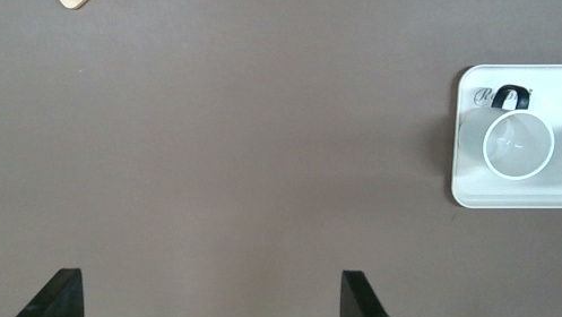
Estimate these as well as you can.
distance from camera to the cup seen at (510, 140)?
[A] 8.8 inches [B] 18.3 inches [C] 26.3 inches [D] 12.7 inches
[C]
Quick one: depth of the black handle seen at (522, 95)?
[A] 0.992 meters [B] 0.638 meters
[B]
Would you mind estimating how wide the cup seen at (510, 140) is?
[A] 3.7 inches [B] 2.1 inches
[A]
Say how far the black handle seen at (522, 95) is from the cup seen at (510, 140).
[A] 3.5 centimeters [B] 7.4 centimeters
[B]
